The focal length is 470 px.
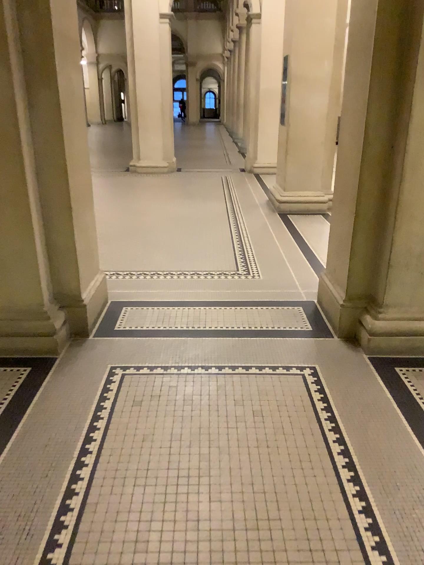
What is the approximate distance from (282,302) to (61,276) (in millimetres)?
1670

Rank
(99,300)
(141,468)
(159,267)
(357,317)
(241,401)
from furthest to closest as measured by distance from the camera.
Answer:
(159,267)
(99,300)
(357,317)
(241,401)
(141,468)

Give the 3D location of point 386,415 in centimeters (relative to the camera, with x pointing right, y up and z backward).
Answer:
(88, -69, -234)

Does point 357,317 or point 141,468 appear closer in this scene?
point 141,468

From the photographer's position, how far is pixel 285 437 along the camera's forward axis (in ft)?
7.19

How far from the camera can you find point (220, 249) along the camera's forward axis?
4.87m

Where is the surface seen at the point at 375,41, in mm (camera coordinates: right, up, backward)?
(905, 1292, -2582)

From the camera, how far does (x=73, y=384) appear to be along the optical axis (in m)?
2.59

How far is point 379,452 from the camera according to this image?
82.7 inches

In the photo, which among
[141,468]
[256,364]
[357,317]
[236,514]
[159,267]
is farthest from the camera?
[159,267]

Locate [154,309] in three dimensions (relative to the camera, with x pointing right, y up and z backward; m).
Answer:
(-0.43, -0.25, -3.54)

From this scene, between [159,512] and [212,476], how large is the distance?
0.89ft

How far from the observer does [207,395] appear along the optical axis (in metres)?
2.51

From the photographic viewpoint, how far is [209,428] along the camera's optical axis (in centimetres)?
225

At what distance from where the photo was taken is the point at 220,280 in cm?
413

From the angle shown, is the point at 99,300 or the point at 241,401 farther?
the point at 99,300

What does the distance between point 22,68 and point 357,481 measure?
2627 mm

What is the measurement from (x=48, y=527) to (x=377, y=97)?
2.66 metres

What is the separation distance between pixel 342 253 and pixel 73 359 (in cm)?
182

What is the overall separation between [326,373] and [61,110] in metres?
2.18

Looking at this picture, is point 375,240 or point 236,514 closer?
point 236,514

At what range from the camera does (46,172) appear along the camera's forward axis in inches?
109

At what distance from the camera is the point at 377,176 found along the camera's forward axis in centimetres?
278
